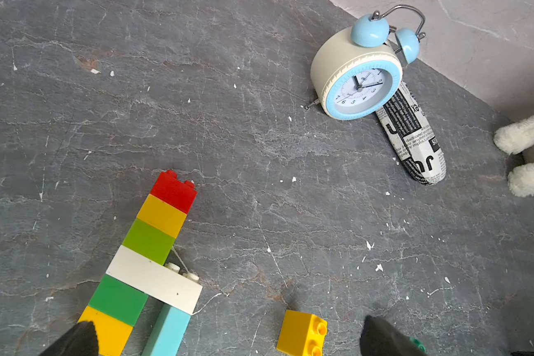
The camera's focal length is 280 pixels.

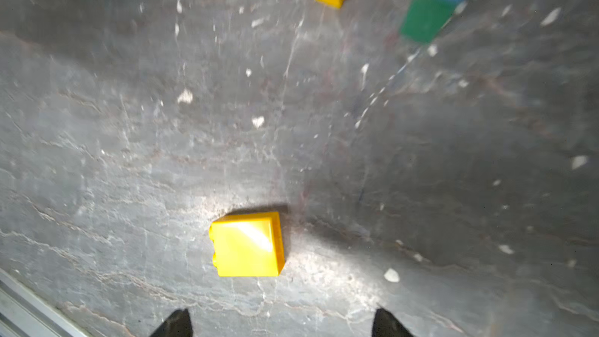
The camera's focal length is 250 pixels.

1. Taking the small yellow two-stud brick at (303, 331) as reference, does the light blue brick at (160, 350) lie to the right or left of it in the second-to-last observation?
Left.
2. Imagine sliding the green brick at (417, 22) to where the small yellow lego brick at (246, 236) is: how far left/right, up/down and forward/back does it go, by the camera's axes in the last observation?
Left: 8.3 cm / down: 9.8 cm / forward: 2.9 cm.
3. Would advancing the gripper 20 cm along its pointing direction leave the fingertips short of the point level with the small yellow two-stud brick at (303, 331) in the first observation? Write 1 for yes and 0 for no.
0
